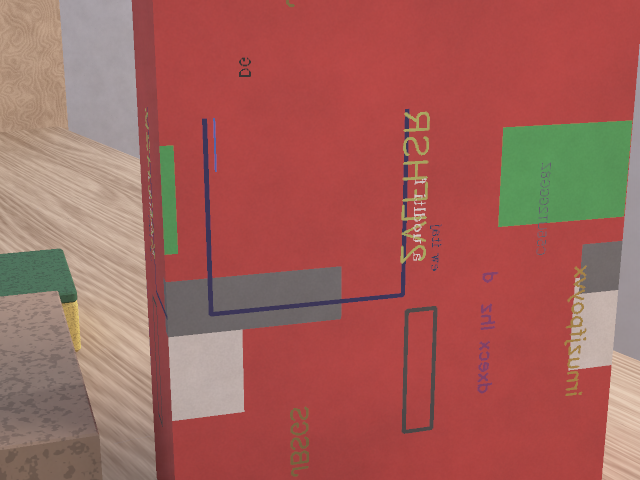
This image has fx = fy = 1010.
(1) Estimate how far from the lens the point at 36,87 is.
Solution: approximately 121.1 centimeters
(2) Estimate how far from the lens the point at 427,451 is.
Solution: approximately 38.1 centimeters
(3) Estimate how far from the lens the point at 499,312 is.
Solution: approximately 37.4 centimeters
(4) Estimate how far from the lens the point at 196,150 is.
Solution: approximately 32.5 centimeters
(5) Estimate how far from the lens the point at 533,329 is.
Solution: approximately 38.0 centimeters
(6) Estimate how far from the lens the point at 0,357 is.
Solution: approximately 42.1 centimeters
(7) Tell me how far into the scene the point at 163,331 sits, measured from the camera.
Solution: approximately 35.2 centimeters
